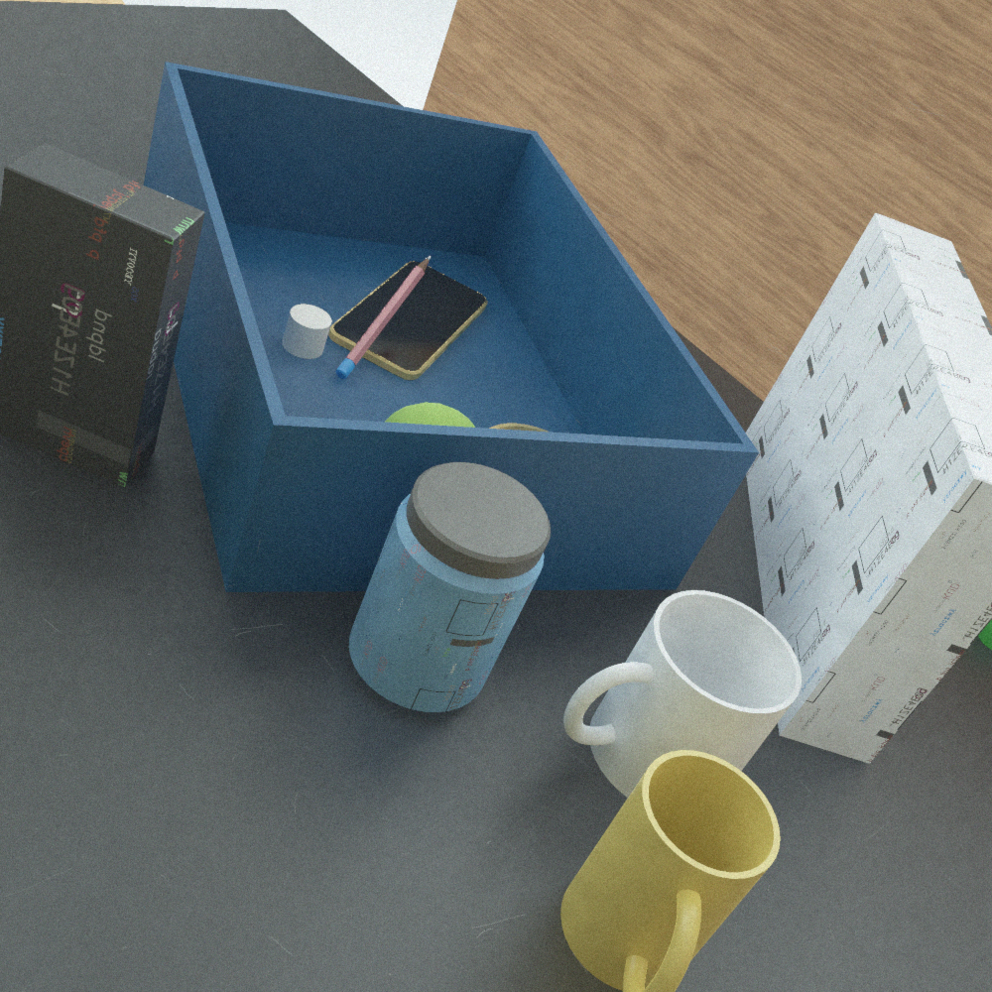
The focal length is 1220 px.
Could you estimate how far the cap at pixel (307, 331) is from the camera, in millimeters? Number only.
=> 842
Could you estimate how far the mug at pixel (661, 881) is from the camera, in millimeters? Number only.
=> 522
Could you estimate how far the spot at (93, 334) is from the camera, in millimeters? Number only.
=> 649
